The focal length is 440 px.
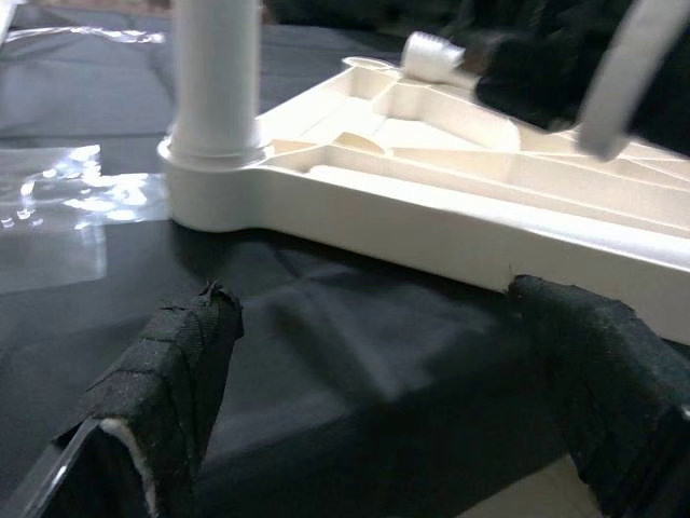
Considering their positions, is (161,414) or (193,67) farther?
(193,67)

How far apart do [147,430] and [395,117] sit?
1.293ft

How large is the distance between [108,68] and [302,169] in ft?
0.974

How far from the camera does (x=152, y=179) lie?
0.248 metres

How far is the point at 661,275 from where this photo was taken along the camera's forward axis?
0.186 metres

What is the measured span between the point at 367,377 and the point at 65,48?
0.503 meters

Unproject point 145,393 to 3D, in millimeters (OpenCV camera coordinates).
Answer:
(-28, 19, 61)

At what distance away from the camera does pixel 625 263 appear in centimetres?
18.3

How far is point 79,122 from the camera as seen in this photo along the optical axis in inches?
12.14

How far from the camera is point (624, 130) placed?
12.1 centimetres

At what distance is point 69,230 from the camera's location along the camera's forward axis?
20.2 centimetres

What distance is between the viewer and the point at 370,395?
0.527 ft

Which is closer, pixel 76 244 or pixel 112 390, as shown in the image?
pixel 112 390

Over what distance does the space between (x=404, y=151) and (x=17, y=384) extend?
8.55 inches

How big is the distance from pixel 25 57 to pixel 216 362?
48.5cm

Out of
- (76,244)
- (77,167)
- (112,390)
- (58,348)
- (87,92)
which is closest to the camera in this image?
(112,390)

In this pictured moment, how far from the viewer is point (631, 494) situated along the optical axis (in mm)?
64

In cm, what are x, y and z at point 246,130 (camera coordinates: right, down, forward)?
(-4.9, -6.2, 22.0)

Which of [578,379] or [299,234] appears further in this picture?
[299,234]

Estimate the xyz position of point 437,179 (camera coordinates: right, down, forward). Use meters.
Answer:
(0.053, -0.043, 0.251)

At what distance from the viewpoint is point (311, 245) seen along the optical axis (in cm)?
22.2

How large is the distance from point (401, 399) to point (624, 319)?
104 mm

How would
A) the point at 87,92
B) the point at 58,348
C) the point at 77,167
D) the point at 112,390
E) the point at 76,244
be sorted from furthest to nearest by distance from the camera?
the point at 87,92 > the point at 77,167 > the point at 76,244 > the point at 58,348 > the point at 112,390
